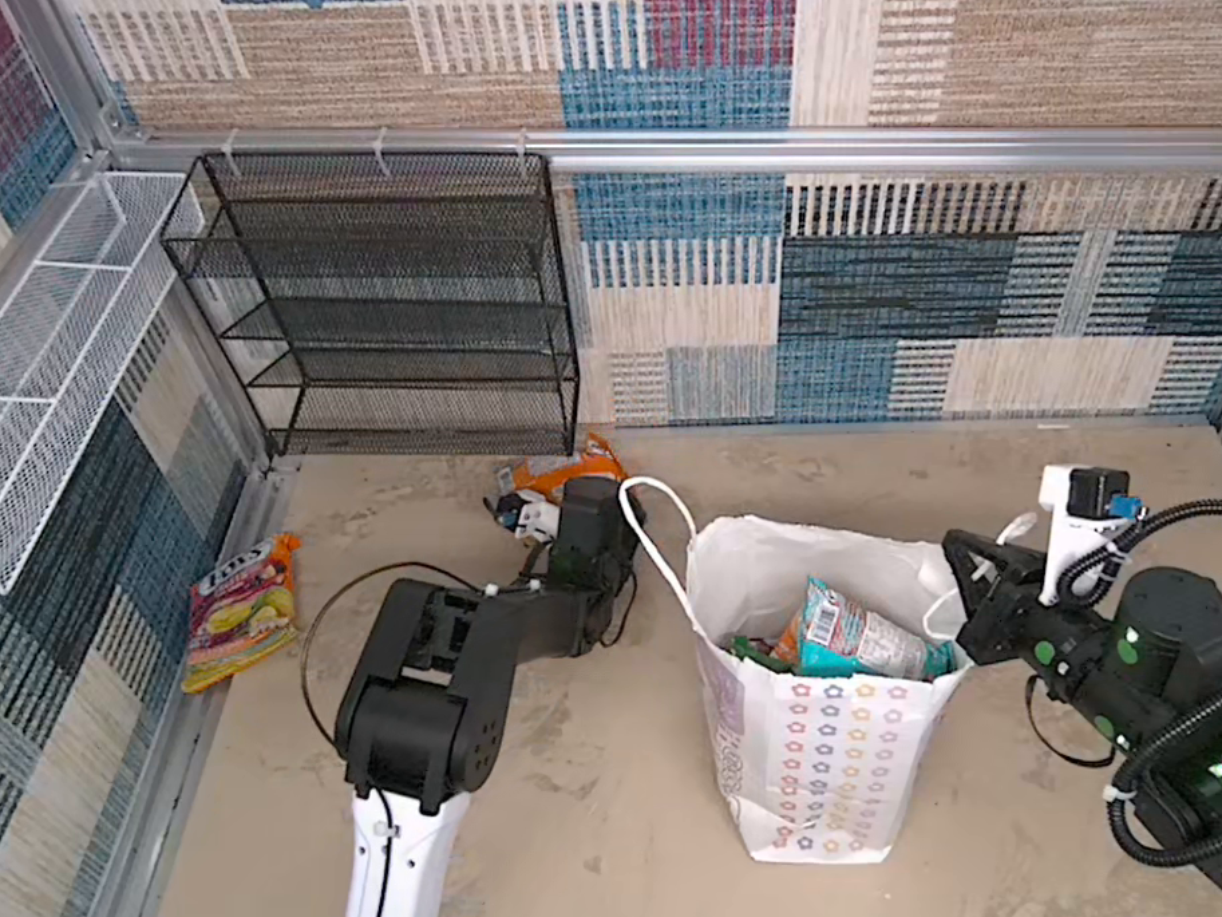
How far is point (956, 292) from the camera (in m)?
1.151
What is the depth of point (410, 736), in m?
0.630
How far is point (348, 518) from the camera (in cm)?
115.7
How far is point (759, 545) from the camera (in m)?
0.844
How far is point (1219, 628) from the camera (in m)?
0.567
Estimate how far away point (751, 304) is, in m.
1.152
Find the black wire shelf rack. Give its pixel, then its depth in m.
(366, 303), 1.132 m
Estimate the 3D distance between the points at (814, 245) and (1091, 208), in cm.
29.3
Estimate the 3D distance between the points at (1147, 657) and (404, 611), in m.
0.461
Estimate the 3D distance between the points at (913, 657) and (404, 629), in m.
0.407
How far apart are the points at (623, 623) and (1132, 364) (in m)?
0.708
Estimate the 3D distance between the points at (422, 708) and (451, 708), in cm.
1.9
